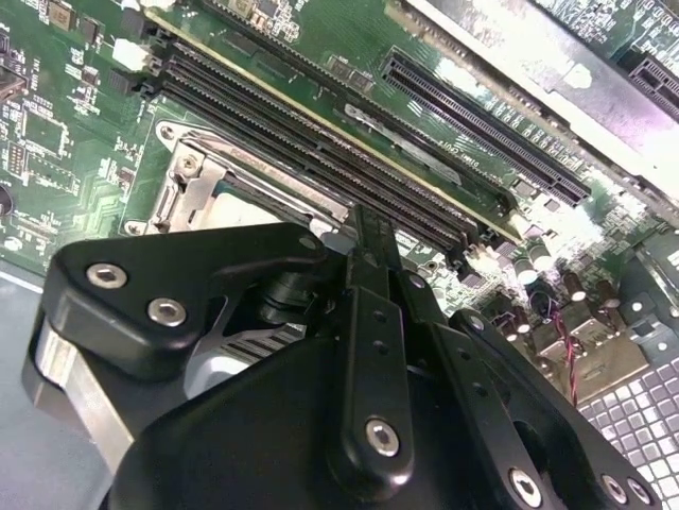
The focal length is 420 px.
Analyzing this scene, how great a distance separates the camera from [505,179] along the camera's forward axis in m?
0.17

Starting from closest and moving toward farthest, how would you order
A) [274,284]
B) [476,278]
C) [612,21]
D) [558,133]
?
[558,133] → [274,284] → [612,21] → [476,278]

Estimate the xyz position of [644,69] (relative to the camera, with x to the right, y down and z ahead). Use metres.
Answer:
(0.095, -0.056, 0.129)

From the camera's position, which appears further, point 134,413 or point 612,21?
point 612,21

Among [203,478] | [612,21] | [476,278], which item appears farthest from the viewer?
[476,278]

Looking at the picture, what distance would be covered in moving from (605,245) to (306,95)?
0.469ft

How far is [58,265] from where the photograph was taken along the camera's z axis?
7.0cm

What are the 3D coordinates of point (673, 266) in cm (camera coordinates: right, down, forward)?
(13.0, 0.6, 16.1)

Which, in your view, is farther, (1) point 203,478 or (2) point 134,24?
(2) point 134,24

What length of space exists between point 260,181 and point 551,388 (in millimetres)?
127

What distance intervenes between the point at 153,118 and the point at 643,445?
0.23 meters

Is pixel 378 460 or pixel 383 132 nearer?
pixel 378 460

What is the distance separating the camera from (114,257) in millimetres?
77

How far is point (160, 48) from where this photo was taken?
139 millimetres

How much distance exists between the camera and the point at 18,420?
0.931 feet

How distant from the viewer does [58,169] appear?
0.18 metres

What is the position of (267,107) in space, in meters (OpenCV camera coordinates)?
(-0.026, -0.053, 0.154)

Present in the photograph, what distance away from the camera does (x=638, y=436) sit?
0.16 metres

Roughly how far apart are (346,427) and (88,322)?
4.5cm

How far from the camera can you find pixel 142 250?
0.08 metres

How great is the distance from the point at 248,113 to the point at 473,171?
0.290ft

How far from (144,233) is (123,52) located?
86mm

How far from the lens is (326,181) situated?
169 millimetres
